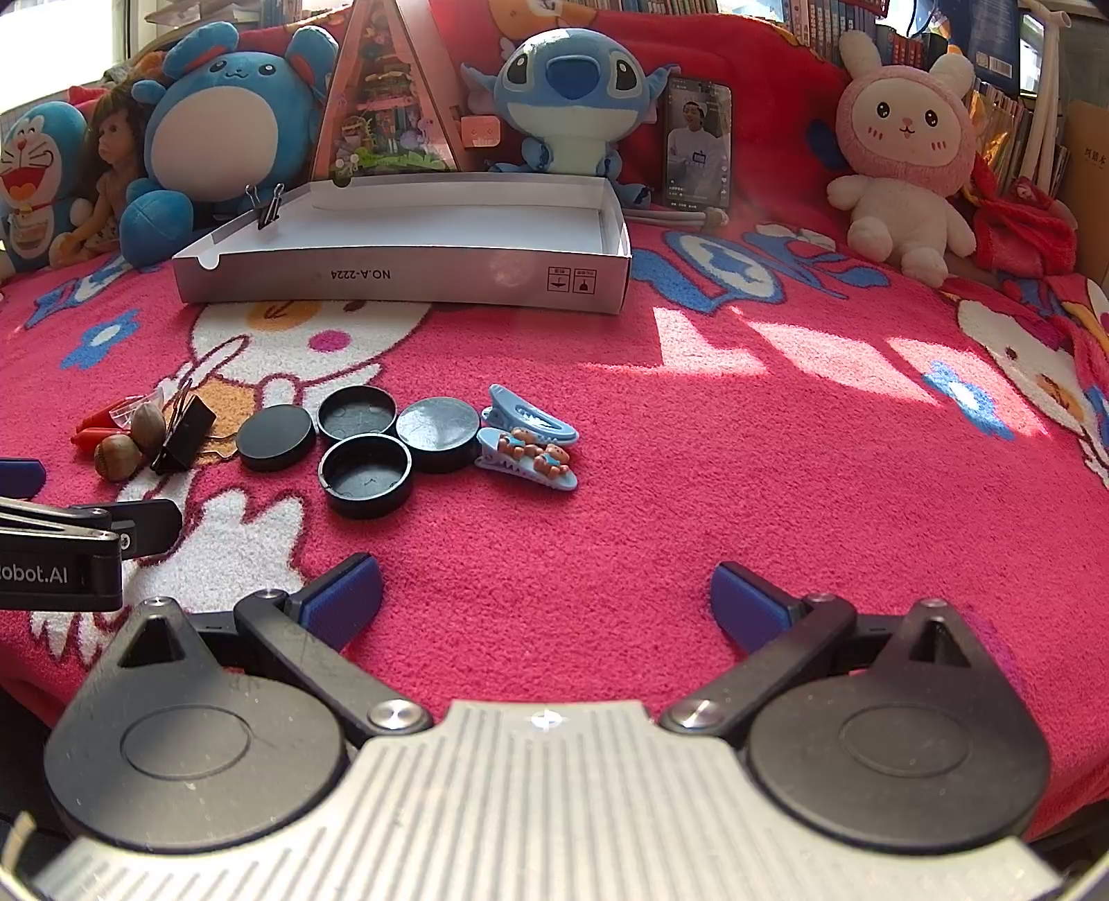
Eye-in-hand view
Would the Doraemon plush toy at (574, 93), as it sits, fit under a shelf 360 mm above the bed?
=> yes
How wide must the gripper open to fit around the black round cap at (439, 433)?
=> around 30 mm
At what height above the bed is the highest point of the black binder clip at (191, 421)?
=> around 16 mm
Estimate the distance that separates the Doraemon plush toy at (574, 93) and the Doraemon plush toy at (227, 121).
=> around 340 mm
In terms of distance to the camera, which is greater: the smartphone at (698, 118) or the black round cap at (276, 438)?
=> the smartphone
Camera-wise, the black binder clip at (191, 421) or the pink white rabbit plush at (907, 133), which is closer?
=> the black binder clip
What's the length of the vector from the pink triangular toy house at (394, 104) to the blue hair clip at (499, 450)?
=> around 430 mm
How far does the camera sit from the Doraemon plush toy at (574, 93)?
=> around 385 mm
